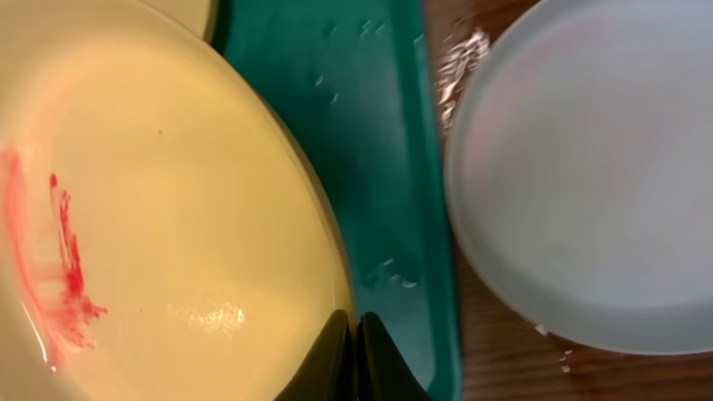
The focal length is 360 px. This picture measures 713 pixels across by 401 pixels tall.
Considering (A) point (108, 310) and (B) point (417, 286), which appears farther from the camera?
(B) point (417, 286)

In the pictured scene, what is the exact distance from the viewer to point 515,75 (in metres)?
0.182

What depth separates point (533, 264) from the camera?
195 millimetres

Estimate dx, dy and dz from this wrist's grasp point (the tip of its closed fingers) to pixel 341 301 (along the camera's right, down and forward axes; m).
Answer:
(-0.004, -0.003, 0.019)

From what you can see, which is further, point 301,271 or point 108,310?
point 108,310

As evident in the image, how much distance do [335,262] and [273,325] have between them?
0.108 feet

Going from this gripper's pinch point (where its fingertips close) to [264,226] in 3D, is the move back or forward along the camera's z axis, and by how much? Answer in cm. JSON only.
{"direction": "forward", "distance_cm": 2.2}

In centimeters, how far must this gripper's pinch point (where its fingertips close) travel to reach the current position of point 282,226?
4.0

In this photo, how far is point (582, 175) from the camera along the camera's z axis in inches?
7.20

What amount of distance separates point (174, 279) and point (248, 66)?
0.139 m

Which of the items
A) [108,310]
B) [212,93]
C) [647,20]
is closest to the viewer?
[212,93]

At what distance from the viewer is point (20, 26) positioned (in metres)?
0.116

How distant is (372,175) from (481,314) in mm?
103

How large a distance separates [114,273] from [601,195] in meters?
0.225

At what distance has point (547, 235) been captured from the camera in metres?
0.192

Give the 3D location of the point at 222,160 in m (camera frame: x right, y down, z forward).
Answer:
(-0.042, -0.012, 0.116)

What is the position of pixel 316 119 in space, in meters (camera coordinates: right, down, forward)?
(-0.021, -0.047, 0.213)

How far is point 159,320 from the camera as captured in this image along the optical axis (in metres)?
0.136

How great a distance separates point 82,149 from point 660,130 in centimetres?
25.0

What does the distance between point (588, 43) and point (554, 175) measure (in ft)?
0.212

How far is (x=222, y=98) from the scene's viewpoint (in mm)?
111

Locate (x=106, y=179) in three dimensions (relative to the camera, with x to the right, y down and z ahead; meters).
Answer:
(-0.090, -0.007, 0.130)

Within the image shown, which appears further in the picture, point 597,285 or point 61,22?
point 597,285

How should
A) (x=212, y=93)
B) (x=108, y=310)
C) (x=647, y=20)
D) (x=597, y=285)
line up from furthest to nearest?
(x=597, y=285) > (x=647, y=20) > (x=108, y=310) > (x=212, y=93)

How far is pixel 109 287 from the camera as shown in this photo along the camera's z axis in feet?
0.464

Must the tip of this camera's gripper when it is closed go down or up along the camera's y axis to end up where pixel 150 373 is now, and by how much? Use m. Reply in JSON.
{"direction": "down", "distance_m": 0.034}

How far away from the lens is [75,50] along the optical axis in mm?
116
